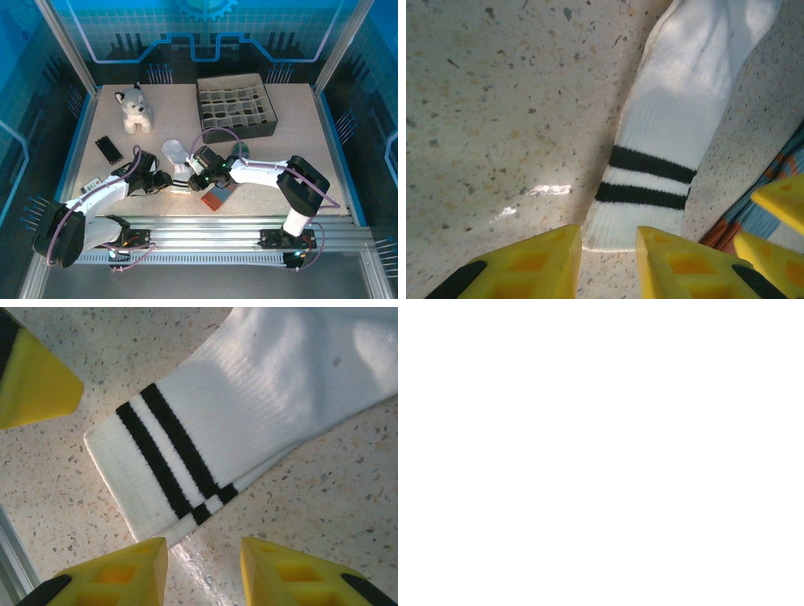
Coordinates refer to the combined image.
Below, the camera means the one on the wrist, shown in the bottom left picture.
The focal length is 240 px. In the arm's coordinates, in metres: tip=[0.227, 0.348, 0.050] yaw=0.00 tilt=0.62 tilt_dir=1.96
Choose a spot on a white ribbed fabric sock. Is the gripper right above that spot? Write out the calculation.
White ribbed fabric sock: at (248, 400)
Spot straight below the gripper: (222, 531)
Gap right in the picture ~ 0.017 m
Gap up in the picture ~ 0.068 m
Picture right, in the arm's axes = (cos(yaw), sin(yaw)) = (cos(0.00), sin(0.00)) = (1.000, 0.000)
Picture up, in the arm's axes = (-sin(yaw), cos(yaw)) = (0.000, 1.000)
Move = gap right * picture right + gap up * picture up = 0.017 * (1.000, 0.000) + 0.068 * (0.000, 1.000) = (0.017, 0.068) m
Target = tip + move = (0.227, 0.348) + (0.017, 0.068) = (0.244, 0.416) m
Distance to move = sqrt(0.017**2 + 0.068**2) = 0.070 m
Lined up (within 0.02 m)? 0.070 >= 0.02, so no
